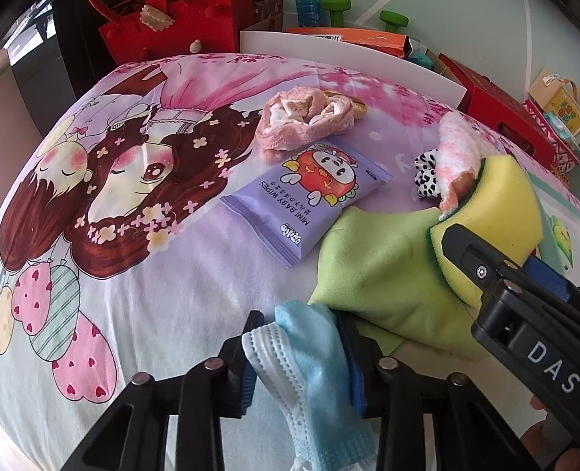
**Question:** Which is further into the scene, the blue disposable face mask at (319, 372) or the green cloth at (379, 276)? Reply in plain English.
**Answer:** The green cloth is the more distant one.

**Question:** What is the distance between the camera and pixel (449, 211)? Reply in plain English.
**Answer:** 4.9 in from the camera.

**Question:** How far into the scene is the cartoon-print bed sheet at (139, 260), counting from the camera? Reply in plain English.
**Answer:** 5.3 in.

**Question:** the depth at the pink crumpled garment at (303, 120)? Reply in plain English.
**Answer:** The depth is 6.7 in.

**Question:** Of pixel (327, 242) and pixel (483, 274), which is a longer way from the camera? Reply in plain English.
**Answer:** That's pixel (327, 242).

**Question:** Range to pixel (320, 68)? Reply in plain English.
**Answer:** The camera is 11.6 in from pixel (320, 68).

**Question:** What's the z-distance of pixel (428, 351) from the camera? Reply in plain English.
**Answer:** I'd estimate 4.7 in.

